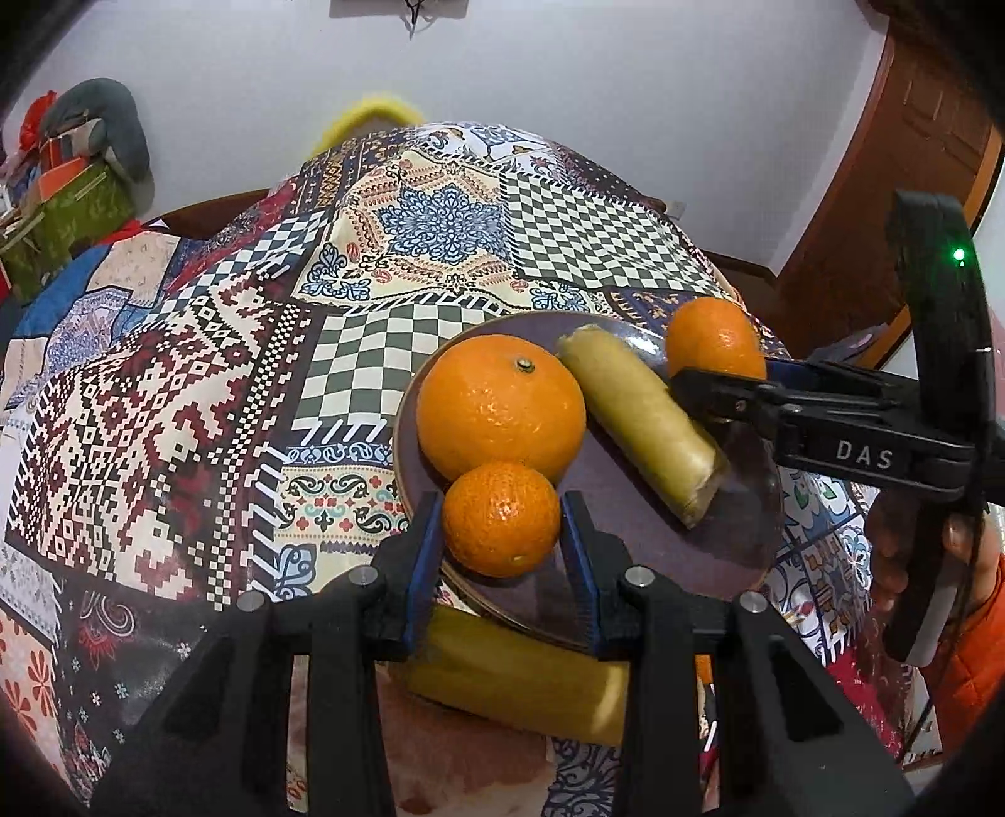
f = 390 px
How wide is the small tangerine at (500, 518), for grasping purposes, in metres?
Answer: approx. 0.033 metres
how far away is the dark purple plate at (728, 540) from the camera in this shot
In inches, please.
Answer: approx. 5.9 inches
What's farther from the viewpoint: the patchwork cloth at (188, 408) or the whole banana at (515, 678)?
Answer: the patchwork cloth
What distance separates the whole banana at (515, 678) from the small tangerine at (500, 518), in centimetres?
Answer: approx. 5.0 centimetres
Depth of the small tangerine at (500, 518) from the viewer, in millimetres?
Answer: approx. 98 millimetres
